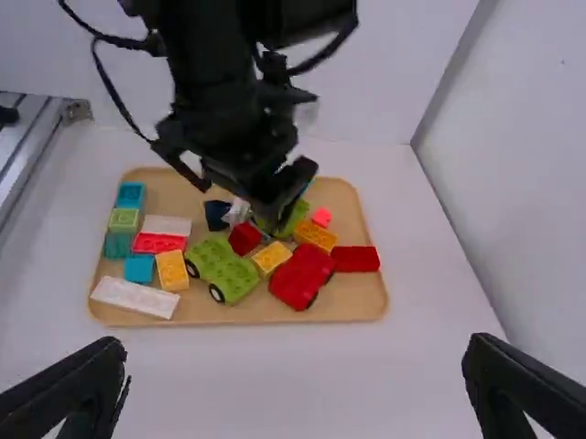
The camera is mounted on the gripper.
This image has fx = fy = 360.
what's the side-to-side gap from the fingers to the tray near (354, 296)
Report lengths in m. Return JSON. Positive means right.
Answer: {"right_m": 0.081}
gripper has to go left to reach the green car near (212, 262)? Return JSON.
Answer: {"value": true}
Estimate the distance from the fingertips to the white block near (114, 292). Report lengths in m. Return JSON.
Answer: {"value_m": 0.395}
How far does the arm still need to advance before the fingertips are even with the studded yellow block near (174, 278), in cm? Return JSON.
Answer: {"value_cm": 29.7}
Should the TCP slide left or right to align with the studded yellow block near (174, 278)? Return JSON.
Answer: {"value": "left"}
